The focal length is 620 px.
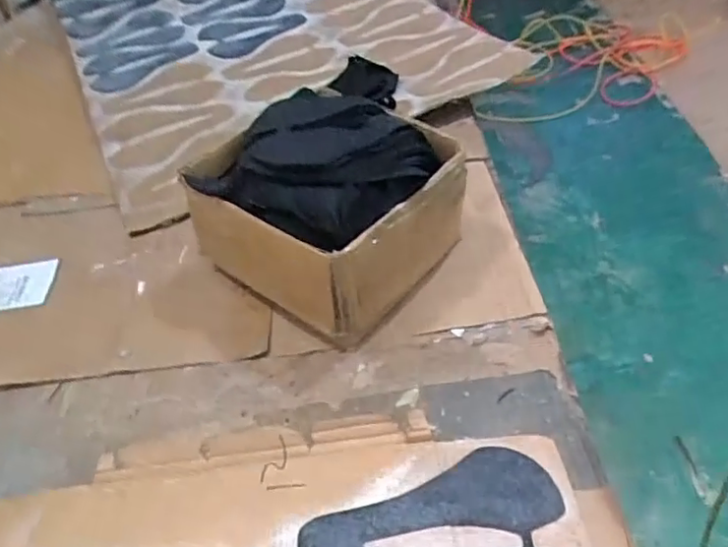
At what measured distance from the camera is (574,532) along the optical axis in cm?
56.0

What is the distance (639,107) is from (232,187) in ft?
7.417

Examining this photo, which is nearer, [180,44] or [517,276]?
[517,276]

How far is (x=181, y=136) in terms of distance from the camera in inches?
45.99

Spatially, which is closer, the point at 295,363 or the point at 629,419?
the point at 295,363

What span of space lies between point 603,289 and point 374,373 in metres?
1.293

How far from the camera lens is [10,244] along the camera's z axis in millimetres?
1072

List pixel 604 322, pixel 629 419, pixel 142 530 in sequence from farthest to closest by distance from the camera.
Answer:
pixel 604 322, pixel 629 419, pixel 142 530

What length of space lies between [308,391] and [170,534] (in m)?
0.220

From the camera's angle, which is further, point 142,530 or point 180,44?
point 180,44

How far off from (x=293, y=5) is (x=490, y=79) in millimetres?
667

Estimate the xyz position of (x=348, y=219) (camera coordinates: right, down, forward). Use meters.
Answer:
(-0.018, -0.062, 0.715)

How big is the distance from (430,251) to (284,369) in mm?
258

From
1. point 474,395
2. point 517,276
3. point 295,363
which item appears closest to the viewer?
point 474,395

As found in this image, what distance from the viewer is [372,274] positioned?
727mm

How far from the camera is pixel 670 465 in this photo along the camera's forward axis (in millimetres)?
1383

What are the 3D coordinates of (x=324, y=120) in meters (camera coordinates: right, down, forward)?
(-0.052, -0.202, 0.815)

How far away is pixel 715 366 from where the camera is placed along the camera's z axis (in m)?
1.582

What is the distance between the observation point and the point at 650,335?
1.677 m

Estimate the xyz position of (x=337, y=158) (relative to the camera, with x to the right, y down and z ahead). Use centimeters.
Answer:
(-3.2, -14.1, 75.8)

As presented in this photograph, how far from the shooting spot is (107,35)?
4.863 ft

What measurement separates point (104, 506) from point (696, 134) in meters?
2.442

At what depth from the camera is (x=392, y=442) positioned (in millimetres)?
640
